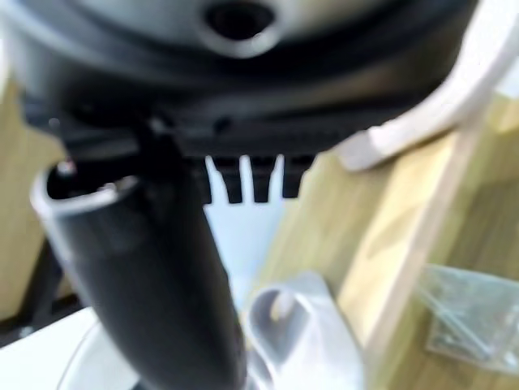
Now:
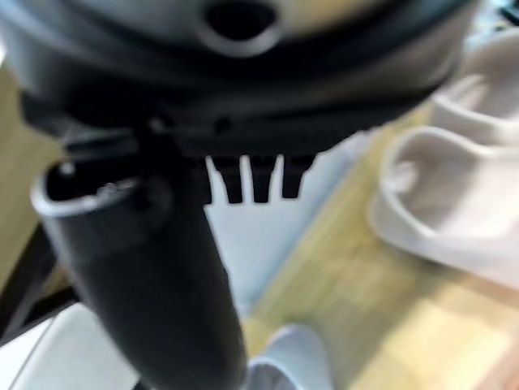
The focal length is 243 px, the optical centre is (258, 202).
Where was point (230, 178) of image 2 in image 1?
on the gripper
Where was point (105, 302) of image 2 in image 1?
on the gripper
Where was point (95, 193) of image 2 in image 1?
on the gripper
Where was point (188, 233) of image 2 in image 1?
on the gripper
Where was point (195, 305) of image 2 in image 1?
on the gripper
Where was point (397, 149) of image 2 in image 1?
hidden
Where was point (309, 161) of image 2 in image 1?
on the gripper
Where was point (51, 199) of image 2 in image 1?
on the gripper
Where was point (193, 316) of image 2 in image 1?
on the gripper
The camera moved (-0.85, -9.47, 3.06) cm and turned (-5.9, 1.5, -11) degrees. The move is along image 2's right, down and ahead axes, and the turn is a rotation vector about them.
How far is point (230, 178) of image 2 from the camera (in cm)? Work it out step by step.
In image 1: it moves with the camera, so can't triangulate
Depth by eye ~ 12.8 cm
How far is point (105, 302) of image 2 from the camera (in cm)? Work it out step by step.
In image 1: it moves with the camera, so can't triangulate
Depth by eye ~ 6.1 cm
